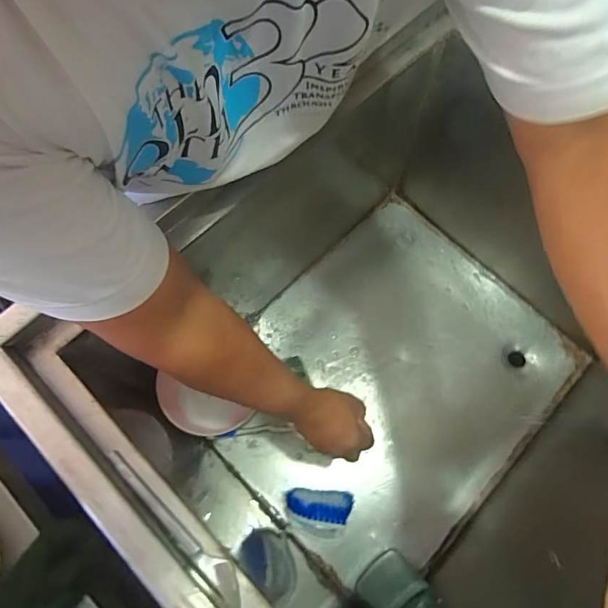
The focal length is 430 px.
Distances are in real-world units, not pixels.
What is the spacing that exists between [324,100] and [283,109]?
3.6cm

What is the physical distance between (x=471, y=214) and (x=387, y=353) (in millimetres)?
301

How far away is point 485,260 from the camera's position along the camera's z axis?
84.6 cm

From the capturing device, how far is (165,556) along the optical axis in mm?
338

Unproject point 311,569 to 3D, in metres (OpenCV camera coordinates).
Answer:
(0.012, 0.419, 0.689)

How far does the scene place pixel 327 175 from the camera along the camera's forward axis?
0.687 metres

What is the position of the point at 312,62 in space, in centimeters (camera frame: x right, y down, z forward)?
(0.7, -17.7, 31.6)

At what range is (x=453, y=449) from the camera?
2.518 feet

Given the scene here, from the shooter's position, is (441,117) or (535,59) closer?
(535,59)

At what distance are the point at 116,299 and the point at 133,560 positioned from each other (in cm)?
20.2

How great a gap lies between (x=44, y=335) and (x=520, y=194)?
68.7cm

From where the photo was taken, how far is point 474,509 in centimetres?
73.9

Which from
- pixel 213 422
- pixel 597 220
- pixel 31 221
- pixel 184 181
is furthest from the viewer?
pixel 213 422

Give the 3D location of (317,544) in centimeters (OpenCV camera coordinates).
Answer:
(2.3, 38.7, 70.2)

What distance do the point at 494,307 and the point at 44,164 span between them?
0.806 m

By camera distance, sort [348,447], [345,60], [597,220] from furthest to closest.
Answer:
[348,447], [345,60], [597,220]

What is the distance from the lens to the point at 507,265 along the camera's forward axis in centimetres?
82.1

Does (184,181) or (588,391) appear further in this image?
(588,391)

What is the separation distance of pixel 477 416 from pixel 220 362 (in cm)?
58.0

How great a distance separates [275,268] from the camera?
90.3 cm

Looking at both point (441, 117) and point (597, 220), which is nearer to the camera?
point (597, 220)

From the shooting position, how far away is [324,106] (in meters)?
0.367

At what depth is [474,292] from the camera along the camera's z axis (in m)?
0.849
